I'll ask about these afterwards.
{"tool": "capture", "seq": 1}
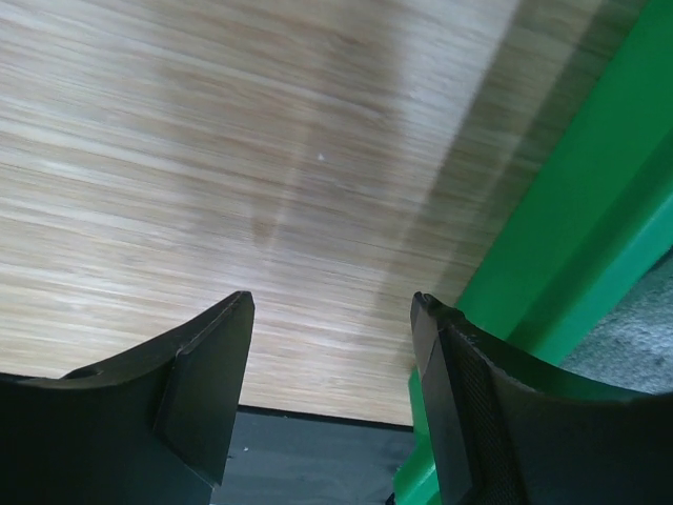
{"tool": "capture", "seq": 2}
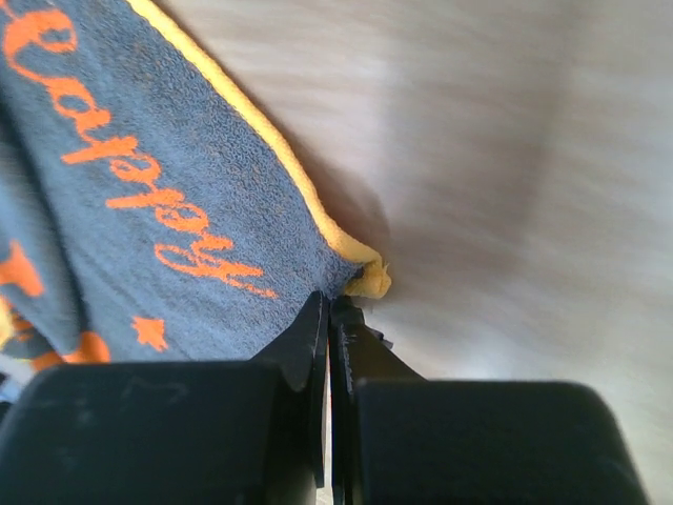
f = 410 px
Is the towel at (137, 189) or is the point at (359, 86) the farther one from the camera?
The towel at (137, 189), by depth.
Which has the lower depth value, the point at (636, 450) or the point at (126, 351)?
the point at (636, 450)
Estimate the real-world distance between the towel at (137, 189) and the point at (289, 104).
Roughly 8.4 centimeters.
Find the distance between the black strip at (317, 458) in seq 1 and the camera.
Roughly 24.9 centimeters.
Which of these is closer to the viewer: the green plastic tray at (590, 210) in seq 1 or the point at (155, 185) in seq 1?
The green plastic tray at (590, 210) in seq 1 is closest.
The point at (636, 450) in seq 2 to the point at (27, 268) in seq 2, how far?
About 30.5 centimeters.
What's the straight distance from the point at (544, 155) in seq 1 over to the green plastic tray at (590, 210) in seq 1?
Roughly 3.8 centimeters in a straight line.
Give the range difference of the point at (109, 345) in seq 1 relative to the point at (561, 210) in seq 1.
6.1 centimeters behind.
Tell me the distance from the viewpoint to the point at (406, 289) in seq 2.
Its depth is about 13.4 centimeters.
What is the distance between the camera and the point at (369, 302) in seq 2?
About 14.5 centimeters from the camera.
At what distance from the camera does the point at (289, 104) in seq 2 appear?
Around 12.0 centimeters.
